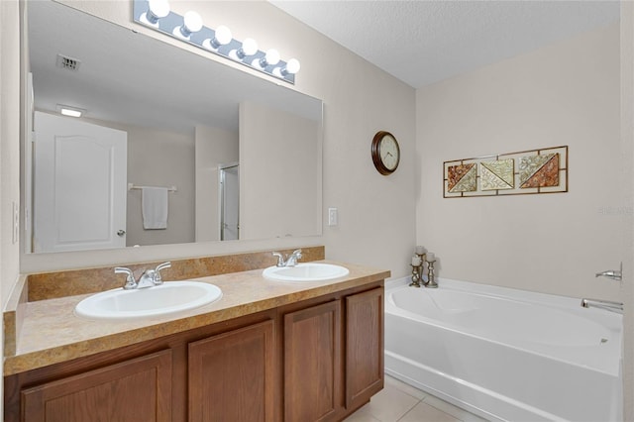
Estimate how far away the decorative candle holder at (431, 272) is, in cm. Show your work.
Edges: (429, 260), (432, 288)
True size: about 26.5 cm
Apparent size = sqrt((432 - 429)^2 + (288 - 260)^2) = 28 px
Focal length: about 310 px
Distance from the camera = focal length * true size / apparent size = 310 * 26.5 / 28 = 293.4 cm
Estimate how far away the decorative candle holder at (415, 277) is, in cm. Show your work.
Edges: (417, 265), (415, 287)
True size: about 20.8 cm
Apparent size = sqrt((417 - 415)^2 + (287 - 265)^2) = 22 px
Distance from the camera = focal length * true size / apparent size = 310 * 20.8 / 22 = 293.1 cm
